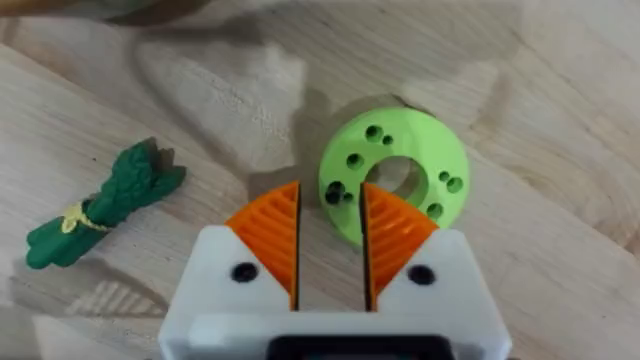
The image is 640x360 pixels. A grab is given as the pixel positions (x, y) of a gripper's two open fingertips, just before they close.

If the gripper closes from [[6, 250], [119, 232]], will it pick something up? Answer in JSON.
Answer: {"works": false, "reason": "slips"}

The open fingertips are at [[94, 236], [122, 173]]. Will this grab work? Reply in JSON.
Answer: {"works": false, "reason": "too_narrow"}

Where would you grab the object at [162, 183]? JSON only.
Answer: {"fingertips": [[77, 177], [137, 232]]}

